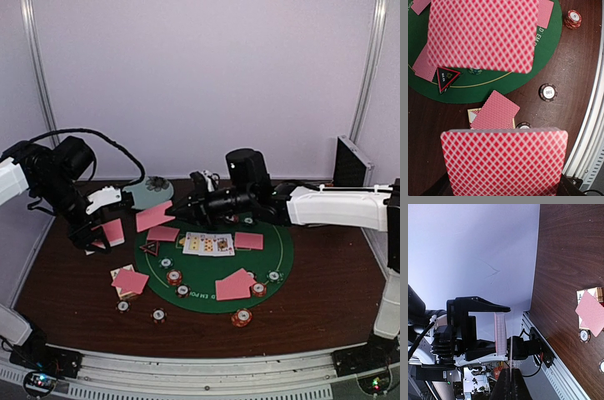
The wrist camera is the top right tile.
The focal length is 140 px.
10 centimeters — is the red-black triangle marker located at (447, 77) closer than that to the camera?
=> no
depth of point (515, 159)
Answer in centimeters.
=> The range from the camera to point (515, 159) is 6.1 centimeters.
So how far away from us is point (585, 162) in this picture? Answer in centimeters.
=> Point (585, 162) sits 29.6 centimeters from the camera.
